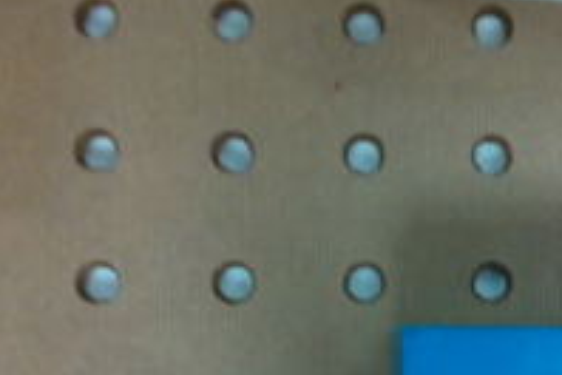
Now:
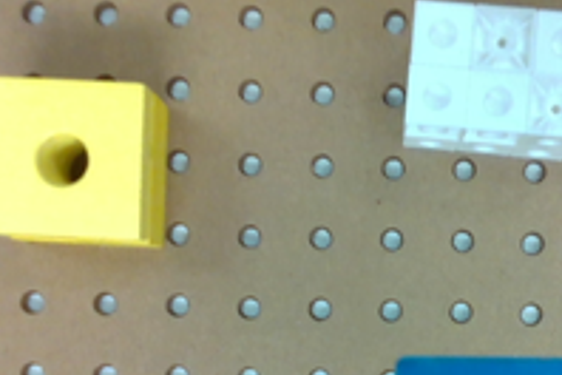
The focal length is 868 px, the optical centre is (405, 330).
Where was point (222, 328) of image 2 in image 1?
[48, 321]
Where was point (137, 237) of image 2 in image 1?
out of view
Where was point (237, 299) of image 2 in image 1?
[74, 268]
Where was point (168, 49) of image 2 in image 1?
out of view
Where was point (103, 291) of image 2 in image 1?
out of view
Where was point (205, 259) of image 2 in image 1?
[13, 193]
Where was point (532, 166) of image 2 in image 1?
out of view
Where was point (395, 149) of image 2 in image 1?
out of view
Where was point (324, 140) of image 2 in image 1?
out of view
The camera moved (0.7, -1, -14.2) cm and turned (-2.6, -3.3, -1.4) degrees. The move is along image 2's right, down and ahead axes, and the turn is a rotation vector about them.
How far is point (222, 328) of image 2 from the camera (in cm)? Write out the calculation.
Same point in image 1: (48, 321)
Lens distortion: small
Without the rotation = (48, 321) rotated by (2.6, 3.3, 1.4) degrees = (105, 274)
Shift in x = 105 − 222 = -117 px
Pixels from centre = 105 − 405 = -300 px
Depth = (focal length × move right − pixels from centre × move ahead) ÷ shift = (868 × 0.7 − (-300) × (-14.2)) ÷ (-117) = (607.6 − 4260) ÷ (-117) = -3652.4 ÷ (-117) = 31.2 cm
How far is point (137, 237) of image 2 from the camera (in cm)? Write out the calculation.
Same point in image 1: out of view, so can't triangulate
Depth by eye ≈ 28.1 cm
